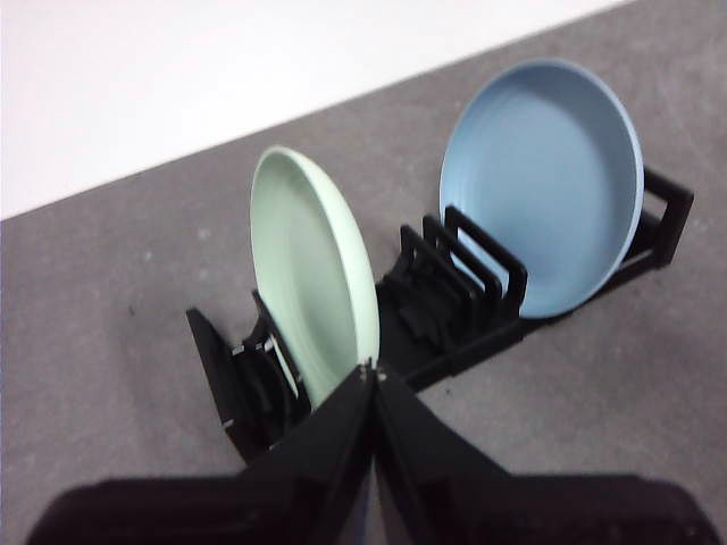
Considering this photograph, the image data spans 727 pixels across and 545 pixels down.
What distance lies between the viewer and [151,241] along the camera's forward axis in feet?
1.982

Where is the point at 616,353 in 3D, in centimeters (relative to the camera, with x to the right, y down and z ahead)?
(19.2, 6.3, 40.9)

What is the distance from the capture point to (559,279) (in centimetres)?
40.4

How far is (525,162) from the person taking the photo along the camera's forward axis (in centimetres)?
43.7

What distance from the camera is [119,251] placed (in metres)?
0.597

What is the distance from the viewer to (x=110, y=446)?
0.414 m

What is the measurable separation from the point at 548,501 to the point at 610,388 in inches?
14.77

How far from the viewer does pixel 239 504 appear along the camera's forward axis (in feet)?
0.176

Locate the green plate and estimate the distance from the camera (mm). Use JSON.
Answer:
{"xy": [312, 273], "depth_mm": 396}

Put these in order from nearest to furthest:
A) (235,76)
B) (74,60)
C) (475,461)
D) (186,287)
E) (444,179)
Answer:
(475,461)
(444,179)
(186,287)
(74,60)
(235,76)

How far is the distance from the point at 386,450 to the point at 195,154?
0.721 meters

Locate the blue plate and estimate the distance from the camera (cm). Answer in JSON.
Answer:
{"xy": [545, 181], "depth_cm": 42.3}

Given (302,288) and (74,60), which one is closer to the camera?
(302,288)

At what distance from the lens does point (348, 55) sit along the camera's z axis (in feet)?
2.518

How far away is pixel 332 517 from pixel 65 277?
0.600 metres

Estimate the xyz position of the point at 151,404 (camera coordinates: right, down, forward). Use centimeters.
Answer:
(-18.6, 11.1, 43.7)

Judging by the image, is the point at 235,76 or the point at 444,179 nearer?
the point at 444,179

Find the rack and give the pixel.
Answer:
(460, 301)

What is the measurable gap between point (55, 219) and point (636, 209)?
26.12 inches

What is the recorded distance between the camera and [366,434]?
0.362 feet
